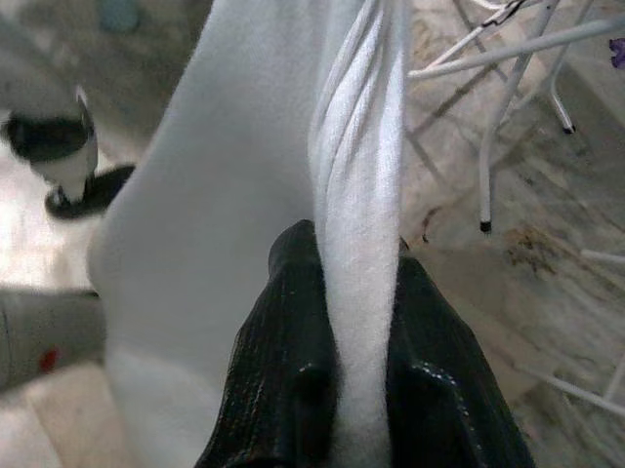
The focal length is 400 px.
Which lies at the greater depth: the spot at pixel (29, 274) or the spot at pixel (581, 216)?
The spot at pixel (581, 216).
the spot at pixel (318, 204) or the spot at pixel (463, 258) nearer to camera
The spot at pixel (318, 204).
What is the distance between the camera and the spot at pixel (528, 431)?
92 cm.
